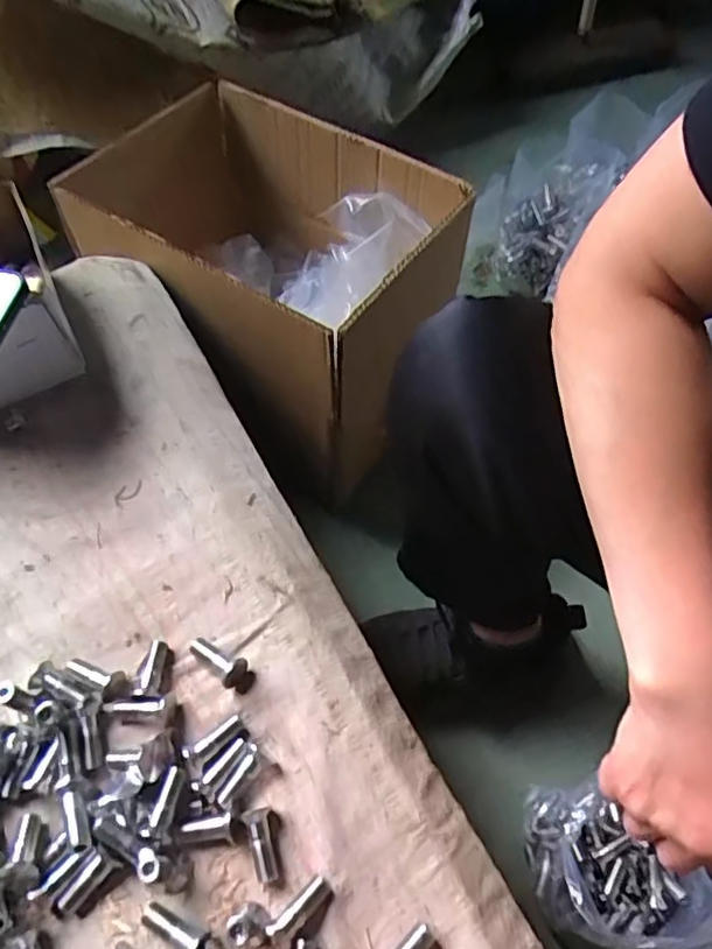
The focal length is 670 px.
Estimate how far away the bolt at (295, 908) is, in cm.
33.7
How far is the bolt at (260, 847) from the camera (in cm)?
35.4
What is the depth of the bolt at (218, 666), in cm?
40.1
